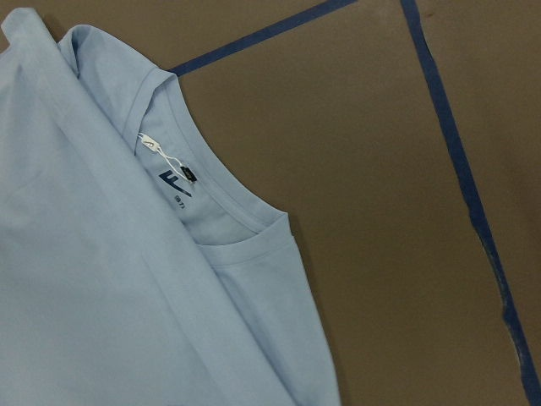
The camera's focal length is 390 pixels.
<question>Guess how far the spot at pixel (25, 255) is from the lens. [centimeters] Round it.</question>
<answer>38 centimeters</answer>
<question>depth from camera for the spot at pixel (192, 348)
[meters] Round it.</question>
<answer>0.32 meters</answer>
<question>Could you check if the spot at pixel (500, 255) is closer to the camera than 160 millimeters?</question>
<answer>no</answer>
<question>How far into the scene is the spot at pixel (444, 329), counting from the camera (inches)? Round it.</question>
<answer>11 inches</answer>
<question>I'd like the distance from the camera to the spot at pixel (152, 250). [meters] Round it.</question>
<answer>0.34 meters</answer>
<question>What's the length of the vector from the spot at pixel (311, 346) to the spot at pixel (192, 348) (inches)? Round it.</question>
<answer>4 inches</answer>
